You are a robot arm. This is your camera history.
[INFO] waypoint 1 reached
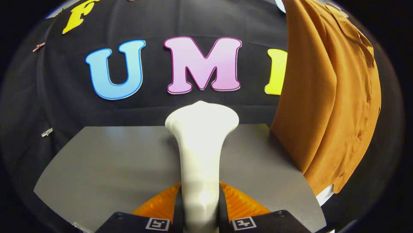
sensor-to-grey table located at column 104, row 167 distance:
17.8 cm.
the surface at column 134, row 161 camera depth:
20.4 cm.
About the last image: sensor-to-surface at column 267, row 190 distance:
14.5 cm.
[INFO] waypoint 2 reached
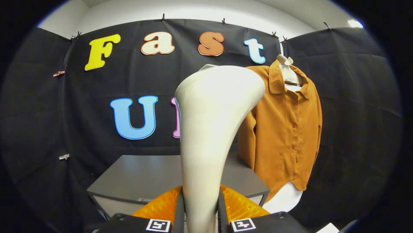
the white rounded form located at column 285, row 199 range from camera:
44.7 cm.
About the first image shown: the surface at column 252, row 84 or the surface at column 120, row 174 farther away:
The surface at column 252, row 84.
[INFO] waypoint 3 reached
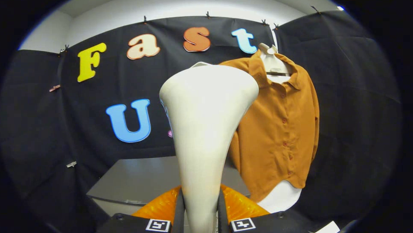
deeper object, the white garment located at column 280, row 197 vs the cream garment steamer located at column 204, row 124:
The white garment.
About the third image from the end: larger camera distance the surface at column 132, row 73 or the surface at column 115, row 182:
The surface at column 132, row 73.
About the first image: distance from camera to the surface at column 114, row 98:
60.0 cm.
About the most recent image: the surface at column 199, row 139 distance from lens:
10.8 cm.
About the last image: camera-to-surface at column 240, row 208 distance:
8.3 cm.
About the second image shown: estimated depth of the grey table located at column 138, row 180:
34.8 cm.
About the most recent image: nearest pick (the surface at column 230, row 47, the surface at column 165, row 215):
The surface at column 165, row 215.
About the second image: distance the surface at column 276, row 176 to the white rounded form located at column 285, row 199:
19.1 cm.
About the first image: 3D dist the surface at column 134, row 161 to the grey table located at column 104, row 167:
6.1 cm.
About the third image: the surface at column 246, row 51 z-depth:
102.7 cm.
